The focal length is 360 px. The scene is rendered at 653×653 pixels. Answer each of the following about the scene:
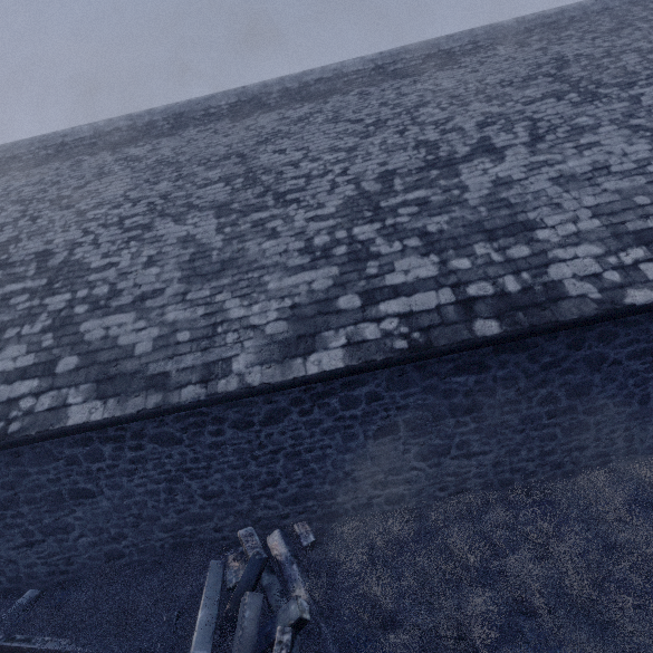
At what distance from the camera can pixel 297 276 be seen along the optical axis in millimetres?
5881

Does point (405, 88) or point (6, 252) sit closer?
point (6, 252)

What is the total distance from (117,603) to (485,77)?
40.6 feet

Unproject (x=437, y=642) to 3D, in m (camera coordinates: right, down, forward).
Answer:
(1.13, 3.24, 3.53)

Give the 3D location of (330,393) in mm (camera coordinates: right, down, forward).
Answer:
(69, 965, 5075)

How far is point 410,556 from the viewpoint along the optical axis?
475 cm

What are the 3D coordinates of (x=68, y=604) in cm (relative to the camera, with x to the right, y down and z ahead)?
(-371, 401, 508)

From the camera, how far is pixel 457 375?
16.5 feet

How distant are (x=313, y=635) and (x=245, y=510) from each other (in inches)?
79.1

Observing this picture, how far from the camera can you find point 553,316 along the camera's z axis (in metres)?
4.70

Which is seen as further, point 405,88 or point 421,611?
point 405,88

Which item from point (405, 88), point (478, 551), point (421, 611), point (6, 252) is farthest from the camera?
point (405, 88)

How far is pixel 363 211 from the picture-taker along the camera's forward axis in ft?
21.4

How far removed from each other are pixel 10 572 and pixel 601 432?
9.53m

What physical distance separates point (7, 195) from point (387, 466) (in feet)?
35.9

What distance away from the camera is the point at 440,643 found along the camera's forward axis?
367 centimetres

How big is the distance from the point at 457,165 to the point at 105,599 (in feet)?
30.4

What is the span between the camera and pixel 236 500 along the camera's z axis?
546 centimetres

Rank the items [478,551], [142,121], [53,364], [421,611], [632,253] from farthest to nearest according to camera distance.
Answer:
[142,121] → [53,364] → [632,253] → [478,551] → [421,611]

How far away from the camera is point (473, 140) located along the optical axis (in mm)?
7189

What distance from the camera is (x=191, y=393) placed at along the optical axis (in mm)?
4931

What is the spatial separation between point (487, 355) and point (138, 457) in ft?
17.3

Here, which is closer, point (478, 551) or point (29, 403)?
point (478, 551)
